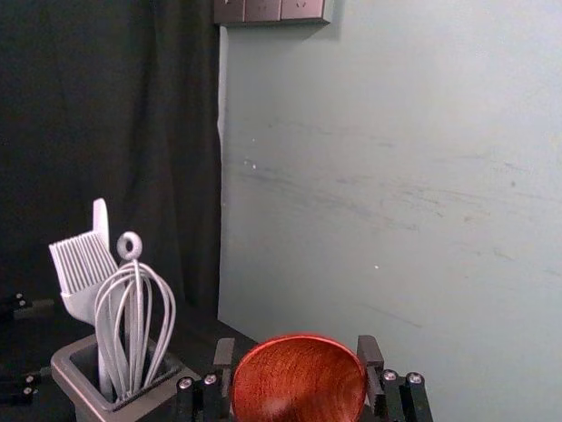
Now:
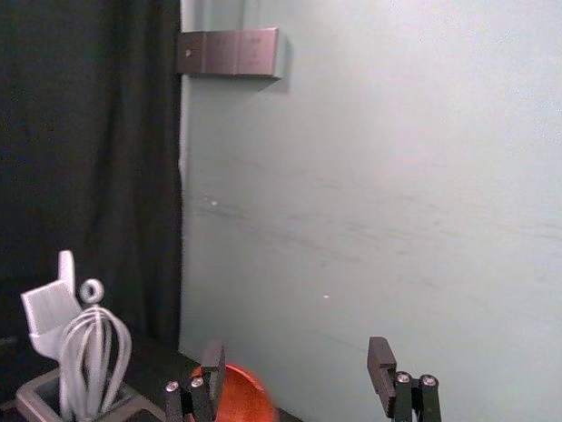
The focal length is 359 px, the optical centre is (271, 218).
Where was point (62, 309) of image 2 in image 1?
[96, 265]
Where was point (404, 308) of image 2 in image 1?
[467, 281]
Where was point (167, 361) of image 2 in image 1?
[209, 330]
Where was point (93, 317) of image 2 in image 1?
[131, 275]
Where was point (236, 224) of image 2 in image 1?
[278, 189]
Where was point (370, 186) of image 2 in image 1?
[433, 144]
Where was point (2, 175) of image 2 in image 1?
[38, 137]
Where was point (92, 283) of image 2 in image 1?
[129, 236]
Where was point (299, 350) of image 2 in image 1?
[344, 323]
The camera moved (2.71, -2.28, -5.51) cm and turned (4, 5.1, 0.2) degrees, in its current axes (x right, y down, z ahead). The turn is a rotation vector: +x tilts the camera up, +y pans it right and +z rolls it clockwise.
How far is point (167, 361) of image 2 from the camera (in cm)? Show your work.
Match in image 1: (209, 330)
Lens distortion: small
Corrected for the turn = (209, 330) rotated by (-4, -5.1, -0.2) degrees = (174, 361)
Shift in x = 174 - 167 = 7 px, too small to triangulate
Depth by eye ≈ 56.3 cm
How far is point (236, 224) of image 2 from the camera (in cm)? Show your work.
Match in image 1: (278, 189)
Lens distortion: small
Corrected for the turn = (278, 189) rotated by (-4, -5.1, -0.2) degrees = (246, 214)
Shift in x = 246 - 236 = 10 px
Pixels from centre = 246 - 271 = -25 px
Depth = (focal length × move right - pixels from centre × move ahead) / shift = (359 × 2.71 - (-25) × (-5.51)) / 10 = (972.89 - 137.75) / 10 = 835.14 / 10 = 83.5 cm
